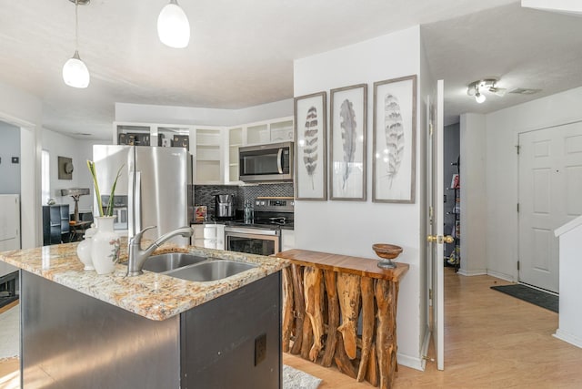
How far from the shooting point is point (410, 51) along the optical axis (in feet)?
7.07

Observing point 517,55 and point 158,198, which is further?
point 158,198

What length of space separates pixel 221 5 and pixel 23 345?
7.74 feet

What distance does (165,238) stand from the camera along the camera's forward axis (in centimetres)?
129

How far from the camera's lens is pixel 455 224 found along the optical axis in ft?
16.2

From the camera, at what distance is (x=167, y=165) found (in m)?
3.49

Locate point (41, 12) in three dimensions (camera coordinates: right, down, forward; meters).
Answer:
(-1.70, -1.24, 1.99)

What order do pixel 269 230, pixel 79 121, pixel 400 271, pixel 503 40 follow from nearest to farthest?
pixel 400 271 < pixel 503 40 < pixel 269 230 < pixel 79 121

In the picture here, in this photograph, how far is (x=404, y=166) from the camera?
2.17 metres

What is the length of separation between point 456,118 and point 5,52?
573 centimetres

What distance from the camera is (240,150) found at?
12.2 feet

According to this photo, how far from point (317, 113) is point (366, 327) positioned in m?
1.73

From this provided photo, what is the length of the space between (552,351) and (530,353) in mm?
212

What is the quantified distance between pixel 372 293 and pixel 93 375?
157 centimetres

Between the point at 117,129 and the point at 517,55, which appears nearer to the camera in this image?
the point at 517,55

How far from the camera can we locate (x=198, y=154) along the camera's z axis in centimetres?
422

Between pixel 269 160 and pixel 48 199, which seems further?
pixel 48 199

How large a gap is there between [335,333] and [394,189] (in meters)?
1.15

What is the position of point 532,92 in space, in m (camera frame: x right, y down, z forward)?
(2.94, -1.24, 3.55)

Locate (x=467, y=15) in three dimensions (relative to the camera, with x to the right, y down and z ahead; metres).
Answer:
(1.22, -1.23, 2.01)

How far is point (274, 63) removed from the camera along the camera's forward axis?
9.15ft

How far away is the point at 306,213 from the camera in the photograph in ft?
8.71

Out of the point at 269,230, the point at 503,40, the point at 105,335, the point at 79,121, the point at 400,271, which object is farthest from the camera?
the point at 79,121
